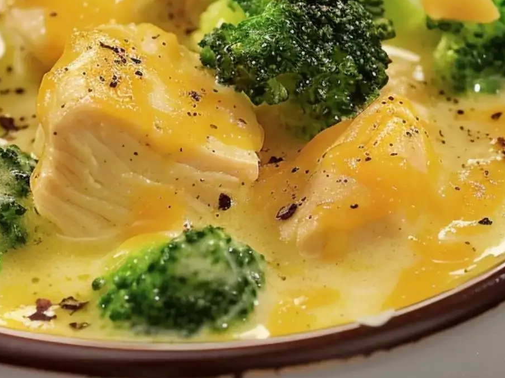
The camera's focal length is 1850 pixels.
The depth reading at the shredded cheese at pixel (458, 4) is 12.3 inches.
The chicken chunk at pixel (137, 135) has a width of 1.3 inches.
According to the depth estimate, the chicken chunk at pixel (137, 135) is 10.8 inches from the camera.
